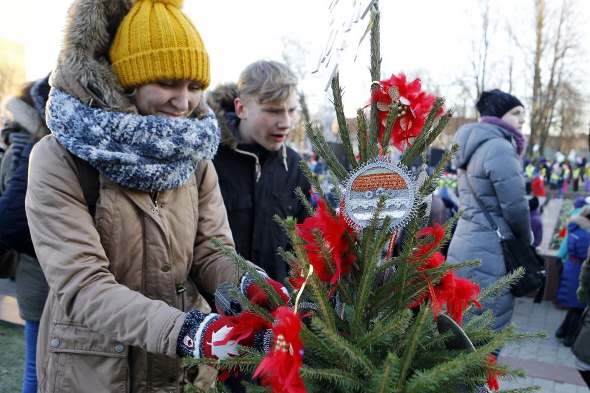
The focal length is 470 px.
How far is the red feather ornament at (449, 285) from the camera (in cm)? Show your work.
Edges: (437, 225), (436, 315)
Physical span ≈ 24.2 cm
Span in pixels = √((437 - 436)² + (315 - 225)²) = 90 px
Depth = focal length · physical span / span in pixels = 470 · 24.2 / 90 = 126.4 cm
